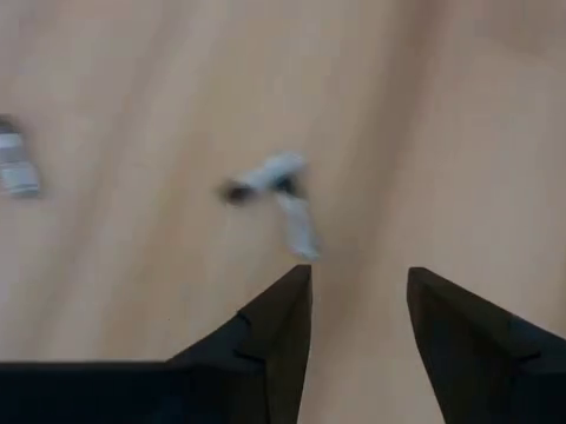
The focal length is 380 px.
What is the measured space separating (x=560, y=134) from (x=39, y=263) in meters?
0.294

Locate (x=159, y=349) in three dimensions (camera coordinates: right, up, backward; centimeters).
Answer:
(-6.0, -6.7, -19.3)

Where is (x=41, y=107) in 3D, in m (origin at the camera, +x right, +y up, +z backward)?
(-0.124, 0.054, -0.211)

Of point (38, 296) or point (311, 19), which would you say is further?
point (311, 19)

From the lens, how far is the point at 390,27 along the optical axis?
220 millimetres

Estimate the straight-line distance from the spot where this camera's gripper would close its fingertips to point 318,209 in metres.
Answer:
0.099

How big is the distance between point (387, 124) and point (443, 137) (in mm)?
34

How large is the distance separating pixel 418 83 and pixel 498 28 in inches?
2.58

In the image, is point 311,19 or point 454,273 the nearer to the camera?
point 454,273

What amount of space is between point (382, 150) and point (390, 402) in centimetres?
13.4

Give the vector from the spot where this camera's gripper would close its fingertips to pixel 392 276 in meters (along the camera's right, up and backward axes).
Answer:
(0.037, -0.014, -0.091)

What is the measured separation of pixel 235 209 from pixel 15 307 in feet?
0.374

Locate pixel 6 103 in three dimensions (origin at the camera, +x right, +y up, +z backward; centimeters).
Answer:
(-14.1, 5.6, -21.1)

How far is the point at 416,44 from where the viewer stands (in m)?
0.219

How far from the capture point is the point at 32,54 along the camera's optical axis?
216 mm

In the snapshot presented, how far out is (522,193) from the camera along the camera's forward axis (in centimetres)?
20.6

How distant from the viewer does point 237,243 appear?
201 mm

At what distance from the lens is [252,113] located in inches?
8.33

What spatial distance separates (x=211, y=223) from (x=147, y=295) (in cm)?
4.7

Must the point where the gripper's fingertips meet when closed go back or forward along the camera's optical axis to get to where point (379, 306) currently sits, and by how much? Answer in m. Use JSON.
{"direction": "forward", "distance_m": 0.088}

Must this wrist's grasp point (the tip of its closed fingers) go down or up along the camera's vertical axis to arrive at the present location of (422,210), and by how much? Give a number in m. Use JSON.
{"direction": "up", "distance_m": 0.021}

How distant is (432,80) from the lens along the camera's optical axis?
0.215 m

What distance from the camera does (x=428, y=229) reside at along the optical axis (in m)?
0.202

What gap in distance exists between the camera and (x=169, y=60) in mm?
216
